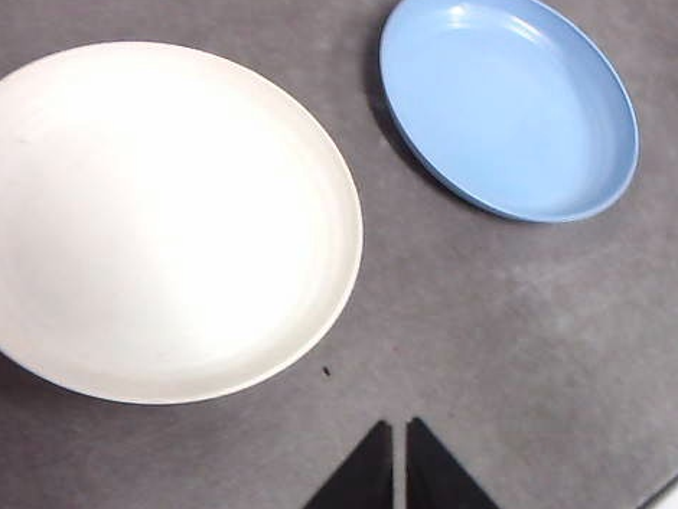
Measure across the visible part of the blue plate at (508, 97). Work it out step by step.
Real span ~ 20.3 cm
Edge pixels: (390, 15), (624, 191)
Span in pixels = sqrt((624 - 390)**2 + (191 - 15)**2) = 293 px
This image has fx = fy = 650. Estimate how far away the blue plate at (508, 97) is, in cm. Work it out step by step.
Depth = focal length * real span / span in pixels = 650 * 20.3 / 293 = 45.0 cm
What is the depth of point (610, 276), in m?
0.456
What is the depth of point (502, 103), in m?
0.478
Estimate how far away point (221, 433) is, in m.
0.322
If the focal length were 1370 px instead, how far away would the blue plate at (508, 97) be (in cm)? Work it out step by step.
Depth = focal length * real span / span in pixels = 1370 * 20.3 / 293 = 94.9 cm
